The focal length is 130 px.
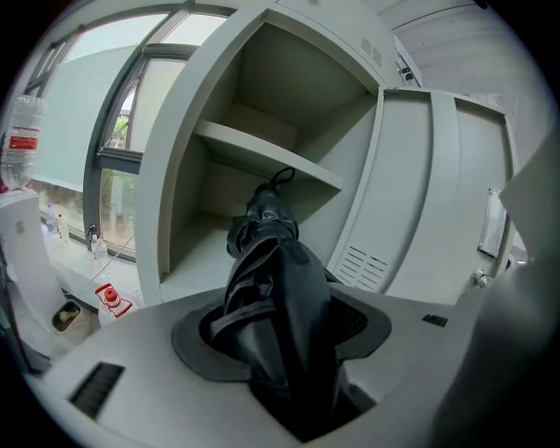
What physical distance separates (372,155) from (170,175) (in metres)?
0.278

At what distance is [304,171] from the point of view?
0.195 meters

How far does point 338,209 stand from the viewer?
245 mm

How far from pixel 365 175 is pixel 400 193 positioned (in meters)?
0.061

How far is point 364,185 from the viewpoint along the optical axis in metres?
0.185

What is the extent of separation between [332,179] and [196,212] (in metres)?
0.452

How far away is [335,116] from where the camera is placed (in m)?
0.292

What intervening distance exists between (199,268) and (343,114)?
465 mm

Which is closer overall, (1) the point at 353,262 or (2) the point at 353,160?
(1) the point at 353,262

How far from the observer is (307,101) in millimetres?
295

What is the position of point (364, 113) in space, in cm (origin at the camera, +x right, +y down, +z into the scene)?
(17.7, -23.0, 20.2)

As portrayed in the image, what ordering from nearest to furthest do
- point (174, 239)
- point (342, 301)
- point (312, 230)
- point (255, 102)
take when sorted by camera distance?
point (342, 301)
point (174, 239)
point (312, 230)
point (255, 102)

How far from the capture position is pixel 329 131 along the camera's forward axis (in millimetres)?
311

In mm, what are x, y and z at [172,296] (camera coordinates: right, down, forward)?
(-146, 100, 136)

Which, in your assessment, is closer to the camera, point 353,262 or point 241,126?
point 353,262

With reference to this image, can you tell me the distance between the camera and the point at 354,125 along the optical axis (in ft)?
0.750

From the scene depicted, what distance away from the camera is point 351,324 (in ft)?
0.215

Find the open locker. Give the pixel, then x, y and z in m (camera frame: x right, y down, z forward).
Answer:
(175, 175), at (-0.115, -0.052, 0.118)

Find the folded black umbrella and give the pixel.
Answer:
[277,289]
